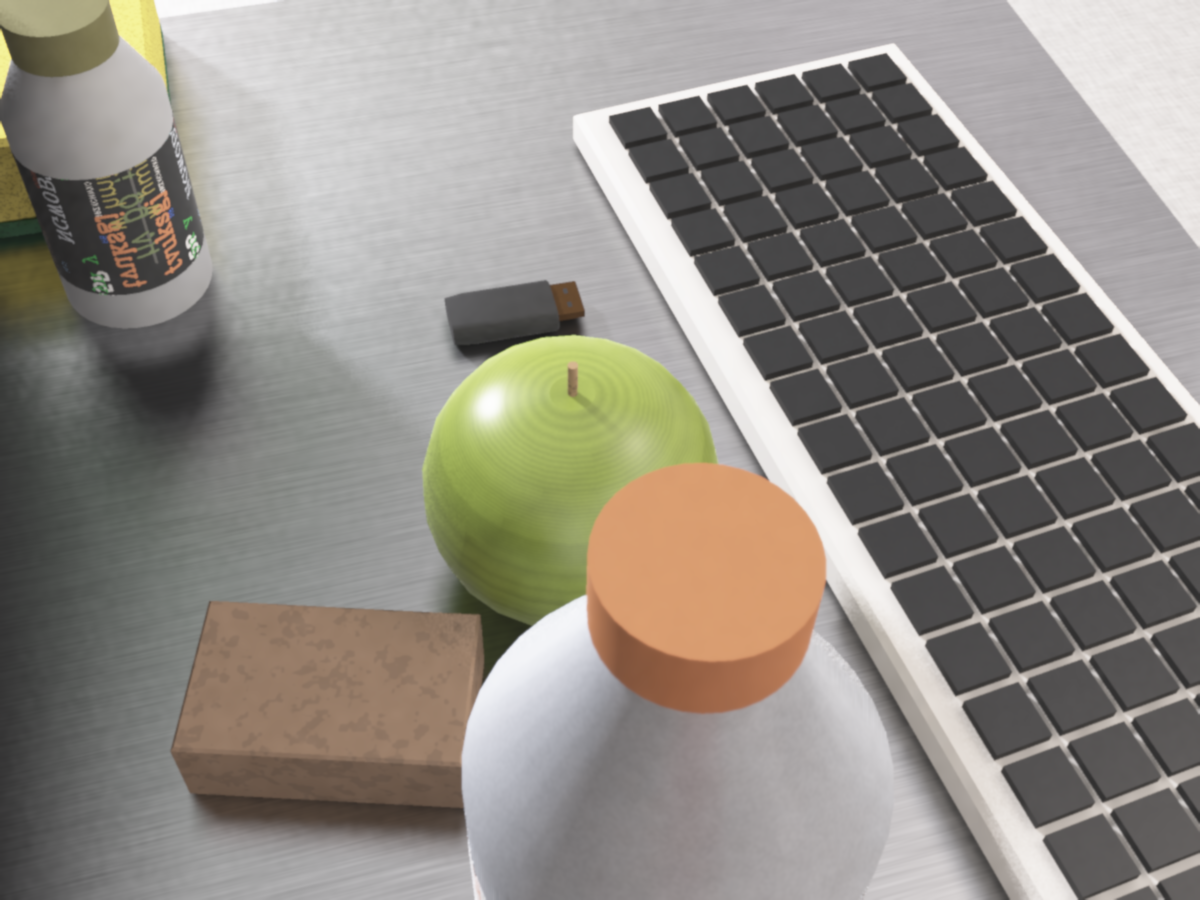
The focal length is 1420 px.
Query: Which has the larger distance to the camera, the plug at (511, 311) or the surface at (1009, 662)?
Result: the plug at (511, 311)
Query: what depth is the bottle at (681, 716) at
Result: 18.4 cm
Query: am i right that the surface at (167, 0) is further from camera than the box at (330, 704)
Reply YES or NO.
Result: YES
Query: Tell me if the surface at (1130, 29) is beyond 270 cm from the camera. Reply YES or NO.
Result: NO
